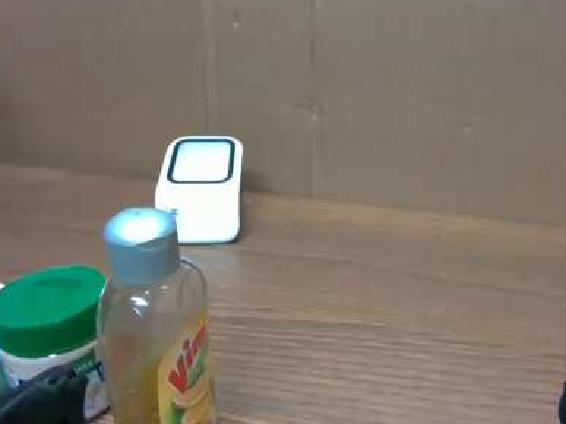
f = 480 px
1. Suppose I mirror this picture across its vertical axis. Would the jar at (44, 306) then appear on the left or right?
Right
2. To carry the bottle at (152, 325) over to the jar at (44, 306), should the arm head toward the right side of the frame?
No
